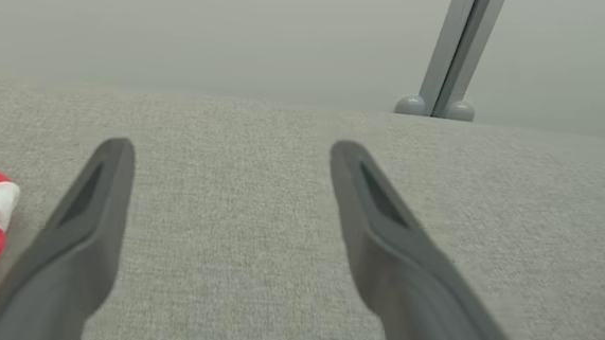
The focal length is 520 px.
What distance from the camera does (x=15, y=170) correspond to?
0.912ft

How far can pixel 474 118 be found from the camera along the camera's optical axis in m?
0.760

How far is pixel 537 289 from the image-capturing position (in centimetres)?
27.4

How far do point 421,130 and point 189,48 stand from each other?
371 millimetres

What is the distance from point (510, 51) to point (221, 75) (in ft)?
1.257

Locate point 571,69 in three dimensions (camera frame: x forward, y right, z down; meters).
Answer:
(0.721, 0.360, -0.137)

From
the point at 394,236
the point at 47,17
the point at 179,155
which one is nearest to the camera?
the point at 394,236

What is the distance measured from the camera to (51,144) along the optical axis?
30.3 centimetres

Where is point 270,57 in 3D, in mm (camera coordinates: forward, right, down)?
(676, -43, -149)

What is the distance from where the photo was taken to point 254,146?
13.38 inches

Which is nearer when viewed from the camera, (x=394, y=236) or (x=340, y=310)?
(x=394, y=236)

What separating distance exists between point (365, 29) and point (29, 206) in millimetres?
504

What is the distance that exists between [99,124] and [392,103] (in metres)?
0.480

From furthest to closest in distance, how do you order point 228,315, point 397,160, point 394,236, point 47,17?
point 47,17, point 397,160, point 228,315, point 394,236

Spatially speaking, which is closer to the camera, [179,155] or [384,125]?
[179,155]

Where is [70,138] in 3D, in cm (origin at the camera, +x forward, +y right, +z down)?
(31.2, -14.7, -2.0)

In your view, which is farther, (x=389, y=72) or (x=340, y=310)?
(x=389, y=72)

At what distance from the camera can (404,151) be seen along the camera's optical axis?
0.372 metres

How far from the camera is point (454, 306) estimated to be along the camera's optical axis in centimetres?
7.2

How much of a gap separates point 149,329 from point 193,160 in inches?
4.87

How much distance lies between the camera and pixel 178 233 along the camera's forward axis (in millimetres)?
260

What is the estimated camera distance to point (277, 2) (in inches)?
24.84

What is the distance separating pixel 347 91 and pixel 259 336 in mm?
530
